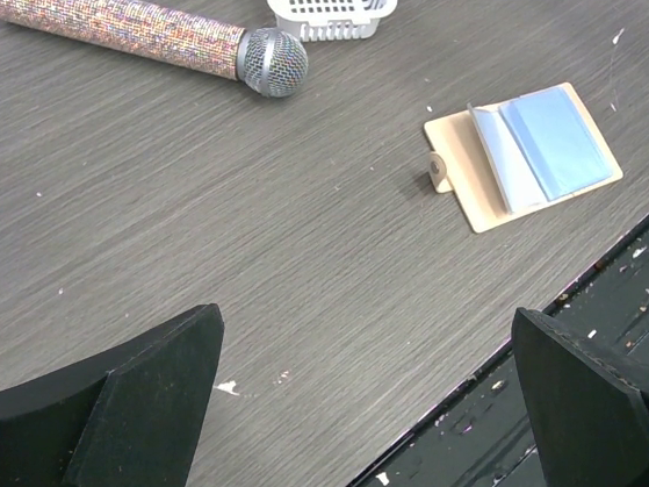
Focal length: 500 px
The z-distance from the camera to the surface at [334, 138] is 41 cm.
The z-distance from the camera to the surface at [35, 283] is 35 cm.
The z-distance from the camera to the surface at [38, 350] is 34 cm.
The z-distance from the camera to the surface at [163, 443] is 11 cm.
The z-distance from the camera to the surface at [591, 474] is 9 cm.
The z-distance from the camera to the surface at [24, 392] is 9 cm.
